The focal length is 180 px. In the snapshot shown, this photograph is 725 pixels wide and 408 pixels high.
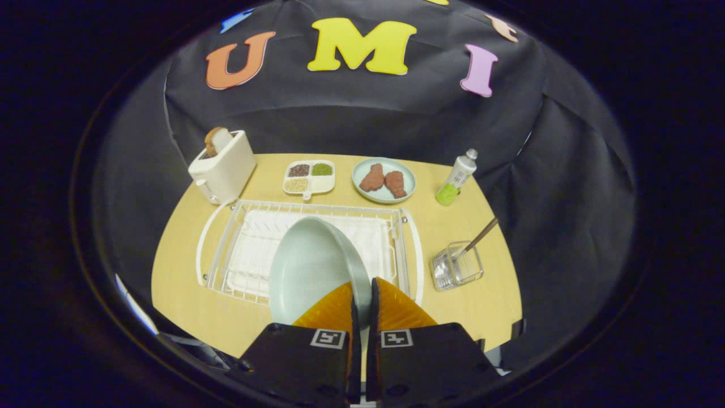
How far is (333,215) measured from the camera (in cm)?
45.8

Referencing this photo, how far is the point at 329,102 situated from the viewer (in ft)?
1.814

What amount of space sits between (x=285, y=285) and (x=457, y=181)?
19.36 inches

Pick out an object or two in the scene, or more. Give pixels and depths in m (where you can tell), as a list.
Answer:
- bottle (456, 179): 0.464 m
- plate (308, 263): 0.210 m
- dish rack (226, 243)

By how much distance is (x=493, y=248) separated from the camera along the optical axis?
46.0 cm

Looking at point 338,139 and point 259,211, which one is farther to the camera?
point 338,139

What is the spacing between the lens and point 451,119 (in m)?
0.611

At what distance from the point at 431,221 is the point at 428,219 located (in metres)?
0.013

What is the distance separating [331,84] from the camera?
1.598 ft

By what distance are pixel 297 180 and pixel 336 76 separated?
1.472ft

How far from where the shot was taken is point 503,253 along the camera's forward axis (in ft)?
1.470

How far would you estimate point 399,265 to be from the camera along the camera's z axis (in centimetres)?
37.2

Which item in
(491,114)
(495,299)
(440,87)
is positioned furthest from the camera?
(491,114)

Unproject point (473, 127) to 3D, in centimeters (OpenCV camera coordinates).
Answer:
(46.9, -41.4, 62.6)

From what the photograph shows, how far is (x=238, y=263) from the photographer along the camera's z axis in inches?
13.14

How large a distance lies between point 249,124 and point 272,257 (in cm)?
63.5

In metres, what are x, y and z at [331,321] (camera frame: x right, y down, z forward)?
(-0.020, 0.070, 0.079)

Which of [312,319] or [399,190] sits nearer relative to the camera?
[312,319]
